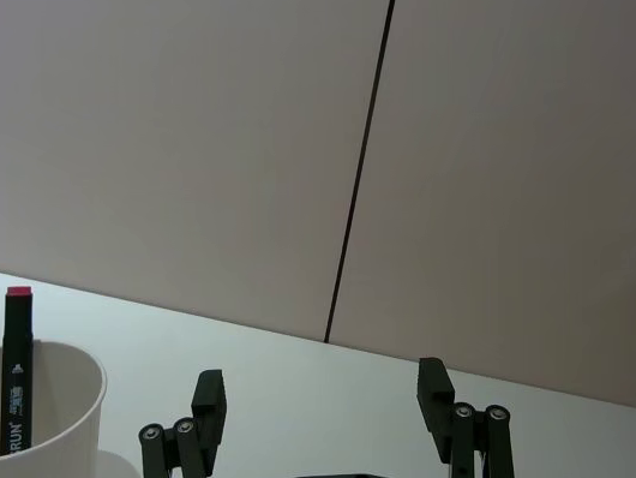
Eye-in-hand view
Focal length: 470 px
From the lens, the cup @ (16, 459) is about 21 centimetres away.
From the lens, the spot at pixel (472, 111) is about 38 centimetres away.
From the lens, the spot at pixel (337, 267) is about 46 centimetres away.
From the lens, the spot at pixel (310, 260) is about 46 centimetres away.
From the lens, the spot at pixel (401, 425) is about 42 centimetres away.
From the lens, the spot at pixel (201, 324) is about 50 centimetres away.
